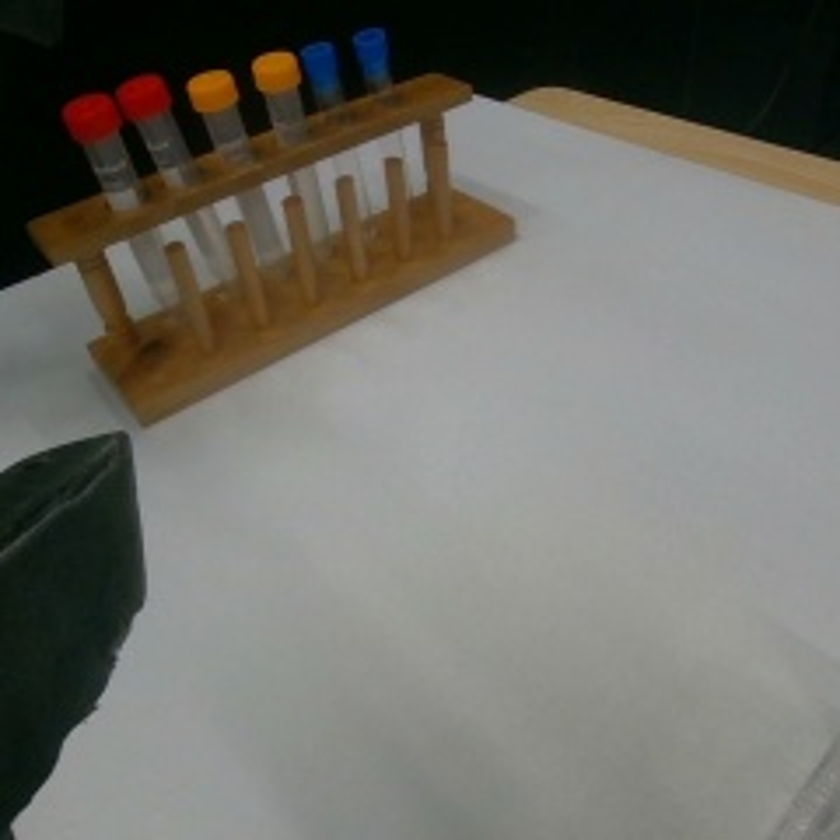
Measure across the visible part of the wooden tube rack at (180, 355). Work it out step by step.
Actual size ~ 20.1 cm
Edge pixels: (101, 317), (453, 187)
Apparent size = sqrt((453 - 101)**2 + (317 - 187)**2) = 375 px
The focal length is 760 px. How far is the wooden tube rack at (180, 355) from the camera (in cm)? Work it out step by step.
Distance = focal length * actual size / apparent size = 760 * 20.1 / 375 = 40.7 cm
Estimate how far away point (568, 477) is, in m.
0.312
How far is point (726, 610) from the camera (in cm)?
26.0
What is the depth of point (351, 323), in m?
0.408
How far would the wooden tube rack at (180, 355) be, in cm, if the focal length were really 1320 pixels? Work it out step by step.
Distance = focal length * actual size / apparent size = 1320 * 20.1 / 375 = 70.8 cm
